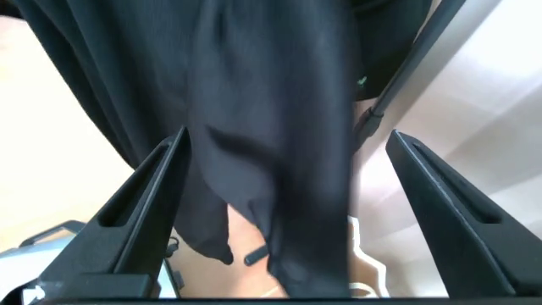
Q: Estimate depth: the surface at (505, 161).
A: 21.2 inches
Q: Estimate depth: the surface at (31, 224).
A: 39.4 inches
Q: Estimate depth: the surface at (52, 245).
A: 31.3 inches
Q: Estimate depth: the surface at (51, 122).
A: 47.7 inches
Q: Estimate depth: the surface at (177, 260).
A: 39.6 inches
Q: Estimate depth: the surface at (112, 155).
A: 46.5 inches
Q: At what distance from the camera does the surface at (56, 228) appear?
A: 32.6 inches
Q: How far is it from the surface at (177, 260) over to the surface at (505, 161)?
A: 39.8 inches
